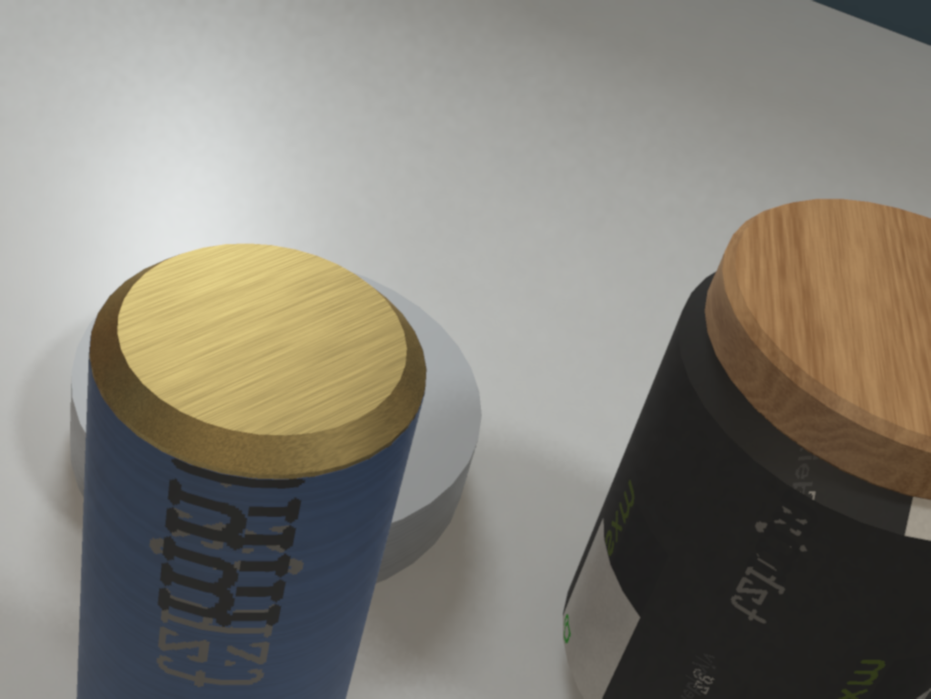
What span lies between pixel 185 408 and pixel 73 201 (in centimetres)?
26.8

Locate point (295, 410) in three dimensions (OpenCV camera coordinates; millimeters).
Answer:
(-25, 9, 200)

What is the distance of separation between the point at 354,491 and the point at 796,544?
100 millimetres

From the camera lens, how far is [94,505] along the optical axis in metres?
0.217

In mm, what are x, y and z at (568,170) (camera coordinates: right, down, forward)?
(40, -69, 519)

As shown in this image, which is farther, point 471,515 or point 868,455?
point 471,515

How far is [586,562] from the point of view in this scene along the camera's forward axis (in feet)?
1.084

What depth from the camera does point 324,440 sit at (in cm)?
19.8

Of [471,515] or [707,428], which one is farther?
[471,515]

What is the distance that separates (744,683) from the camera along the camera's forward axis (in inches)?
11.36

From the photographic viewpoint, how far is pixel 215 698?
0.230 m

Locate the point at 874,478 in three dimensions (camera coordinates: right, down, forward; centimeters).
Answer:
(7.6, 2.4, 25.0)

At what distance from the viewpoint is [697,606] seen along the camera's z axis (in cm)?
28.5

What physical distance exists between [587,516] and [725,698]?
0.318 ft

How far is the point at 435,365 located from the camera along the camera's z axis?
381 millimetres

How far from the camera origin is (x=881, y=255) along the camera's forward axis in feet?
0.939

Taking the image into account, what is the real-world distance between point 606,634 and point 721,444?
71mm

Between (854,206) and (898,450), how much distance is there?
7.4 cm

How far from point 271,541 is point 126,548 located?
26 mm

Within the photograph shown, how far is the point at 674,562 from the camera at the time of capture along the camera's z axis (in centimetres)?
28.6

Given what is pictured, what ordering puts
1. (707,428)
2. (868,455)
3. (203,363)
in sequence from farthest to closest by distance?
(707,428) > (868,455) > (203,363)

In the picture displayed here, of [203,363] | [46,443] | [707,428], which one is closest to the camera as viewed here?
[203,363]
